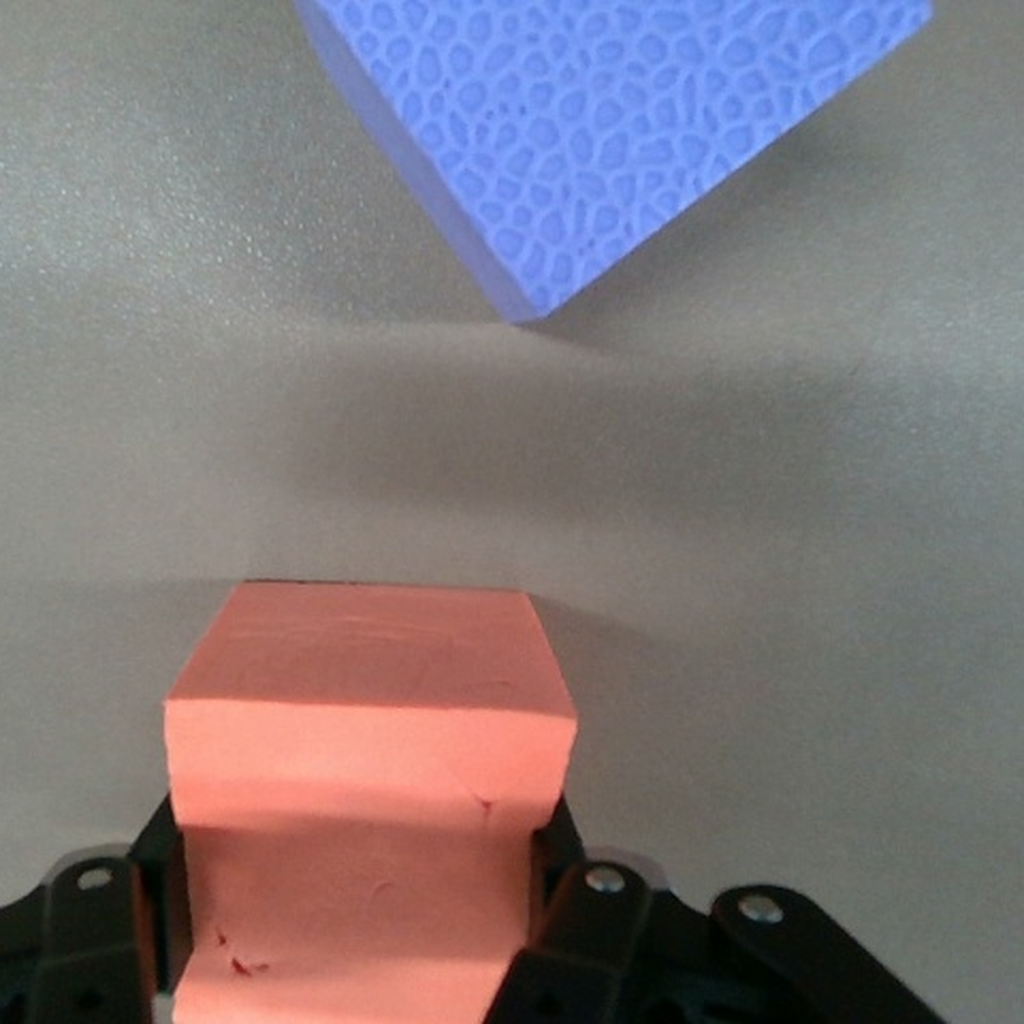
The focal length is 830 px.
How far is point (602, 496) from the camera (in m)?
0.17
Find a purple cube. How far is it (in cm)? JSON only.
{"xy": [549, 126], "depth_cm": 10.3}
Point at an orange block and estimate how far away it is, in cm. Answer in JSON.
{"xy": [368, 737], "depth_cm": 12.5}
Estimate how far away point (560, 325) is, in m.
0.16
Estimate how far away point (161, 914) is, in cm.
12.2
